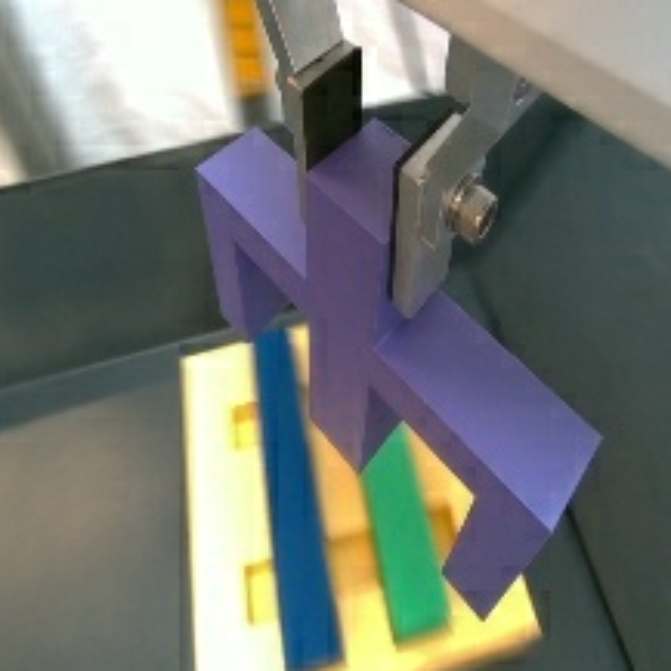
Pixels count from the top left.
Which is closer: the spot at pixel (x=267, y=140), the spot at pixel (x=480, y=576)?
The spot at pixel (x=480, y=576).
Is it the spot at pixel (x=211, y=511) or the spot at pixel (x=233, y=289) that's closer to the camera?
The spot at pixel (x=233, y=289).
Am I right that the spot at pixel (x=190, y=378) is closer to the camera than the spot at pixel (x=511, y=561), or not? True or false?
False.
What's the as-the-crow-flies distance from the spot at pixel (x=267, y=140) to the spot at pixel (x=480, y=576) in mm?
152 mm.
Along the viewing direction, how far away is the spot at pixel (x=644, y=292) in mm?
389 mm.
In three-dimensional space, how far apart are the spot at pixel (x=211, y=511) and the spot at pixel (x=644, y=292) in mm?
372 mm.
